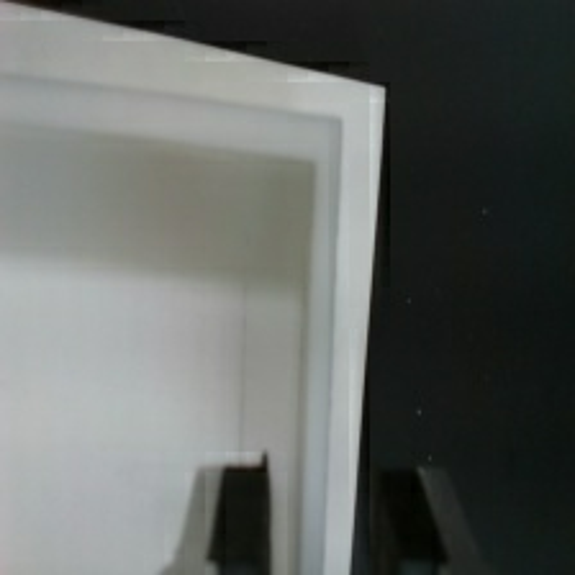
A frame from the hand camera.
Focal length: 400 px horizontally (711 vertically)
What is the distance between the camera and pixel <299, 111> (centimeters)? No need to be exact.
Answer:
16 cm
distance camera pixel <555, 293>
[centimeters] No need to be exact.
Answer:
19 cm
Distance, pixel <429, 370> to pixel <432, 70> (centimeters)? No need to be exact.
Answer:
8 cm
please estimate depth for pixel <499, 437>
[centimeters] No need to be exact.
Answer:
19 cm
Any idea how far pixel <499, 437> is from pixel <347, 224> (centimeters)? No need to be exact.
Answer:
10 cm
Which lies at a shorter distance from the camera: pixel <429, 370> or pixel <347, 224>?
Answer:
pixel <347, 224>
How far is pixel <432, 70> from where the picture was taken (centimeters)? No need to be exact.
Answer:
18 cm
